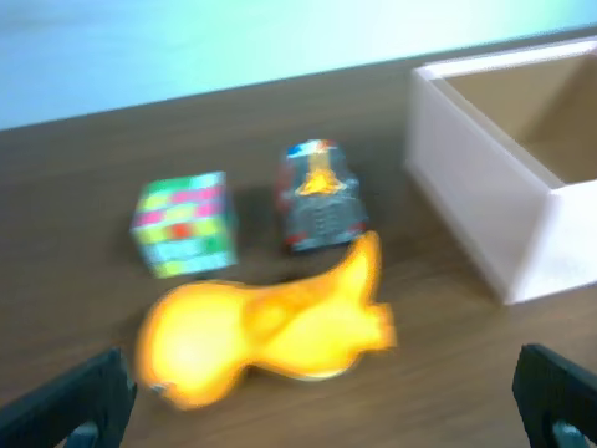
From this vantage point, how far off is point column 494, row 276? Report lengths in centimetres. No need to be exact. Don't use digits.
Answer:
Twenty-nine centimetres
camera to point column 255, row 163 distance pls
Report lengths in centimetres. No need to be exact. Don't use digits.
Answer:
Forty-four centimetres
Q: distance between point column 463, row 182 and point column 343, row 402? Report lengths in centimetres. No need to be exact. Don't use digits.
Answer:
Nineteen centimetres
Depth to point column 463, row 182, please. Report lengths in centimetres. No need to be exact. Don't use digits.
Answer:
Thirty-one centimetres
